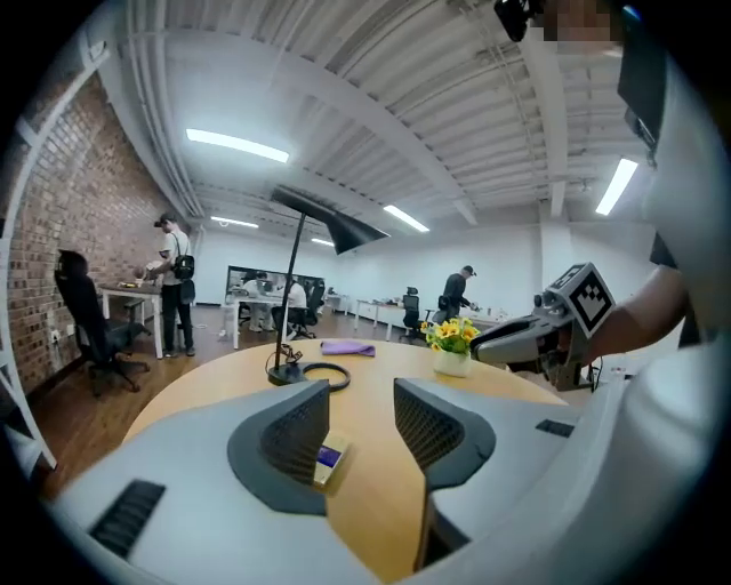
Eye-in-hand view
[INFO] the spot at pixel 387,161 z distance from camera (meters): 2.27
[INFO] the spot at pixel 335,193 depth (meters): 3.04
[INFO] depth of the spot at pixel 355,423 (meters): 0.27
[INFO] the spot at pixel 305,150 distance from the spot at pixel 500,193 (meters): 3.34
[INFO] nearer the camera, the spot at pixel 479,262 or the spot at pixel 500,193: spot at pixel 500,193
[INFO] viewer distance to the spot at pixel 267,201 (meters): 3.49
